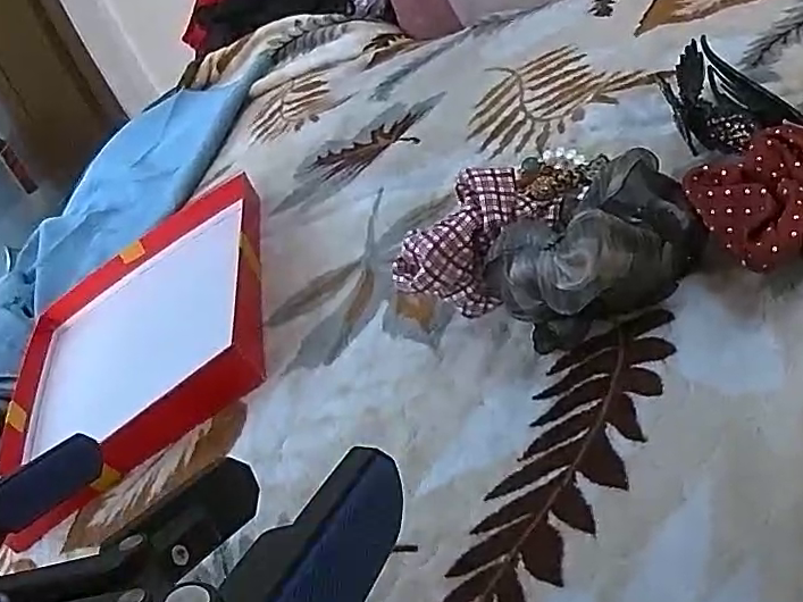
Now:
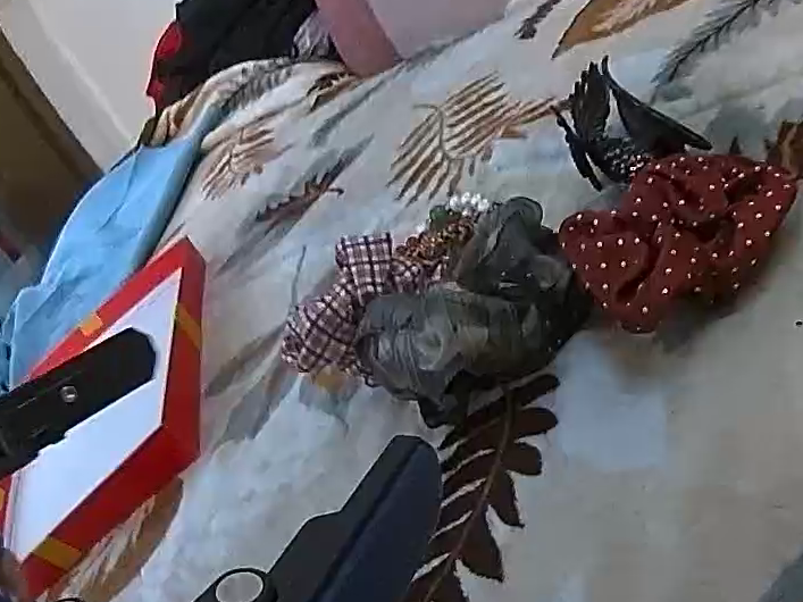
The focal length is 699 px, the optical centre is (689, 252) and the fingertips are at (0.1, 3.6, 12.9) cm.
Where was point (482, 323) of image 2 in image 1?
[628, 248]
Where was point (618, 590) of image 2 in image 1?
[745, 495]
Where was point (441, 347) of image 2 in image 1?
[586, 266]
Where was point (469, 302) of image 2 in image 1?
[618, 227]
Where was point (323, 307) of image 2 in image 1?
[445, 230]
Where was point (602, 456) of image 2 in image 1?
[722, 379]
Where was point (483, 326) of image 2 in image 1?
[628, 251]
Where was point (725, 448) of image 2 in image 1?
out of view
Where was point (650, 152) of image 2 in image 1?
[753, 122]
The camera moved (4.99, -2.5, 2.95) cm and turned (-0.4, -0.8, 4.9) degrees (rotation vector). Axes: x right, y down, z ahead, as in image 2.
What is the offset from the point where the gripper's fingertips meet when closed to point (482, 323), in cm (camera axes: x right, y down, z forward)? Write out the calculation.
Same point in image 1: (628, 248)
Lens distortion: small
Corrected for the turn = (628, 248) rotated by (0.4, 0.8, -4.9) degrees = (637, 248)
Parallax in x = 637 - 482 = 155 px
Pixels from centre = 637 - 689 = -52 px
Depth = (focal length * move right - pixels from centre * move ahead) / parallax = (699 * 4.99 - (-52) * 2.95) / 155 = (3488.01 - (-153.4)) / 155 = 3641.41 / 155 = 23.5 cm
Right of the camera: about -7.2 cm
Down from the camera: about 2.5 cm
From the fingertips = (right, down, depth) - fingertips = (-7.2, 2.5, 23.5) - (0.1, 3.6, 12.9) = (-7.3, -1.1, 10.6) cm
Would the fingertips close on that exact spot? no
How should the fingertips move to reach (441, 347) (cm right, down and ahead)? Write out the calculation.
Same point in image 1: (586, 266)
Lens distortion: too large to triangulate
Depth: about 22.2 cm
Right of the camera: about -8.3 cm
Down from the camera: about 3.2 cm
From the fingertips = (right, down, depth) - fingertips = (-8.3, 3.2, 22.2) - (0.1, 3.6, 12.9) = (-8.4, -0.4, 9.3) cm
Would the fingertips close on that exact spot? no
